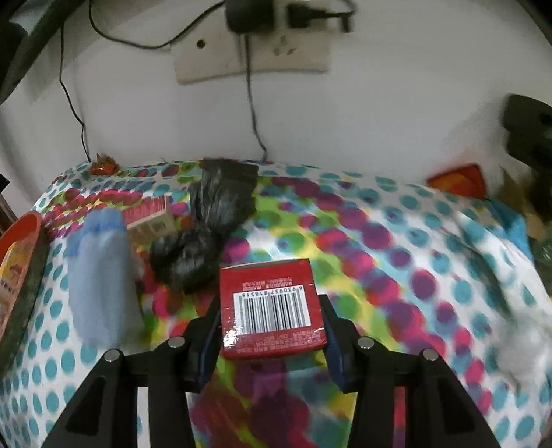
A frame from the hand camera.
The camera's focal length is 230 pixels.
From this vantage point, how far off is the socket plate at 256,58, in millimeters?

Approximately 179 millimeters

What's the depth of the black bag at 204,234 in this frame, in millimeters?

Approximately 160 millimeters

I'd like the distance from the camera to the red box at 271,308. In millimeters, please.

Approximately 89 millimeters

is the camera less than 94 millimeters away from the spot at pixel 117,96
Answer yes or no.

No

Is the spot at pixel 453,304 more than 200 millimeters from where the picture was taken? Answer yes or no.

No

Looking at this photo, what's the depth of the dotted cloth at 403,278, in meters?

Approximately 0.149 meters

